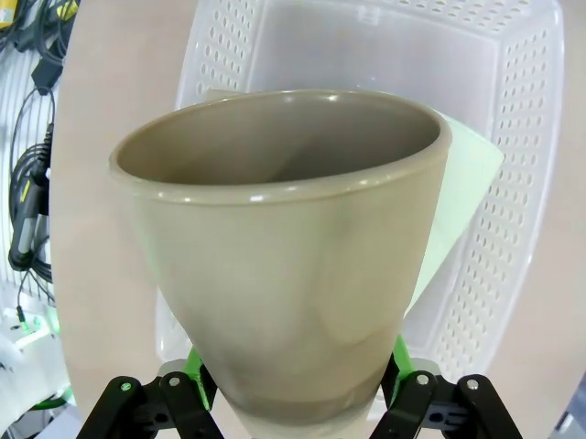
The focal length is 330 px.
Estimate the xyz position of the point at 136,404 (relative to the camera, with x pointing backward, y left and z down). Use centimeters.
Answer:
(-8.5, 4.8, 5.3)

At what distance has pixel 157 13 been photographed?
23.0 cm

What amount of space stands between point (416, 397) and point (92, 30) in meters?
0.373

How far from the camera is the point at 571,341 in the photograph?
0.229 metres

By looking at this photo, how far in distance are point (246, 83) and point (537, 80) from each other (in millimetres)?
202

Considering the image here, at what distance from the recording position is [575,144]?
19.9cm

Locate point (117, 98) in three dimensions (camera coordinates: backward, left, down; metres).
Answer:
(-0.250, 0.156, -0.118)

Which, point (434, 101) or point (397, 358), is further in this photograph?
point (434, 101)

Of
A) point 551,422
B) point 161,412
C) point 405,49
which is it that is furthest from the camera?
point 551,422

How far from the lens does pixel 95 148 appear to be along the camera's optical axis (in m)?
0.261

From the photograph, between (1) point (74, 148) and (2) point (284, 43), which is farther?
(1) point (74, 148)

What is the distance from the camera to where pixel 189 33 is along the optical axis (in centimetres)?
23.1

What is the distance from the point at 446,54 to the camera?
0.206 m

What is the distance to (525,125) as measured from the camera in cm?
16.8

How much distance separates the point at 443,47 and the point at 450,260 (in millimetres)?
163

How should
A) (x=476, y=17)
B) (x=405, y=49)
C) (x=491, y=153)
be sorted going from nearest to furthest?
(x=491, y=153) → (x=476, y=17) → (x=405, y=49)

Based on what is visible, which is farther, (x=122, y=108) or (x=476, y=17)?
(x=122, y=108)

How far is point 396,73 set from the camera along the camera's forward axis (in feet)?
0.707

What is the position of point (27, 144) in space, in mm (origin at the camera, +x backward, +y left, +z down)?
(-436, 467, -153)

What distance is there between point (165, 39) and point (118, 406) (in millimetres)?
270

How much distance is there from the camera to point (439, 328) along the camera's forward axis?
0.799 ft

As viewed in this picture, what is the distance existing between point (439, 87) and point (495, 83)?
0.049 m

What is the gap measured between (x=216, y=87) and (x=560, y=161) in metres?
0.267
